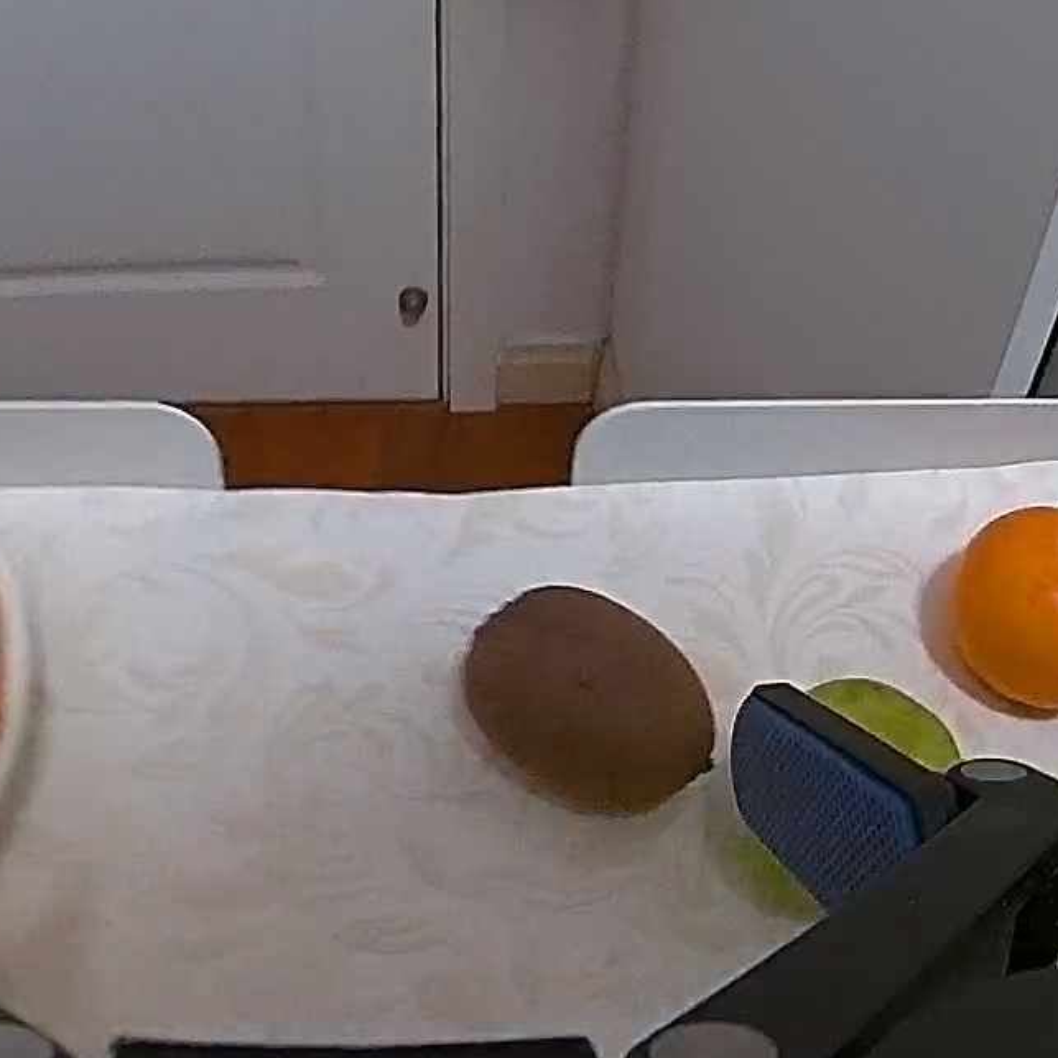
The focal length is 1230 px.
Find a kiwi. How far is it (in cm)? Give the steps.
Pixel: (575, 683)
Edge pixels: (498, 611), (676, 789)
Size in pixels = √((676 − 498)² + (789 − 611)²) = 252 px
Real size ≈ 6.2 cm
Distance from the camera = focal length × real size ÷ size in pixels = 1230 × 6.2 ÷ 252 = 30.3 cm
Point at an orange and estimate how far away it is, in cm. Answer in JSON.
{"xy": [1048, 588], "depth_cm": 28.2}
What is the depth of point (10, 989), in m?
0.257
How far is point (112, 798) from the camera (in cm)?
29.6
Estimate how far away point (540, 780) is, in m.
0.296
